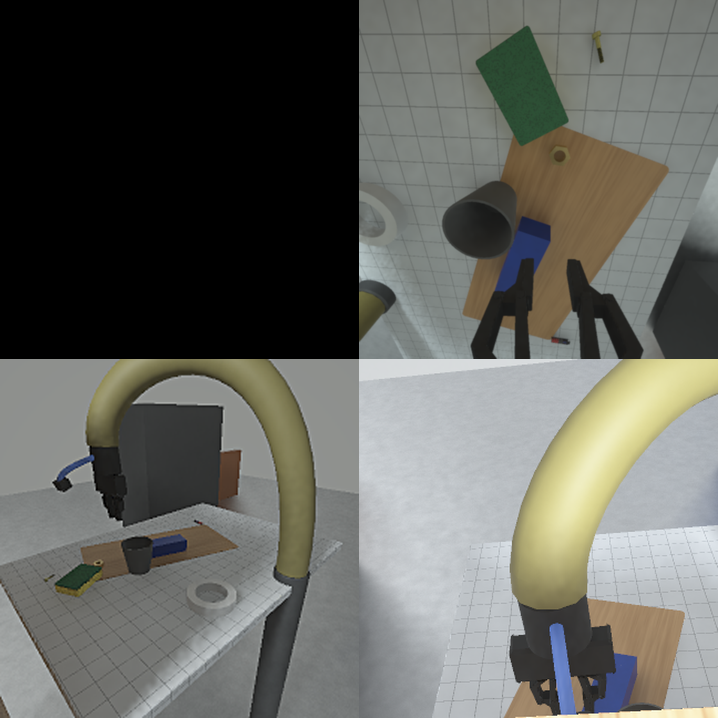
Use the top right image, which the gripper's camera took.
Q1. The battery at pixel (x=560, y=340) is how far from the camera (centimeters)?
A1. roughly 39.9 cm

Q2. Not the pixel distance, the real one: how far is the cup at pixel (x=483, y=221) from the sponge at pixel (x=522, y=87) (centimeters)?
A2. roughly 19.3 cm

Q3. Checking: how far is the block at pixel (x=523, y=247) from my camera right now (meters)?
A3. roughly 0.259 m

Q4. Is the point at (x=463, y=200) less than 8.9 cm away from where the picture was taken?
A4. no

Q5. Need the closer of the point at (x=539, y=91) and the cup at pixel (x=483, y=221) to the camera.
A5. the point at (x=539, y=91)

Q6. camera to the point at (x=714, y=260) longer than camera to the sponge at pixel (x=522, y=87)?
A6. yes

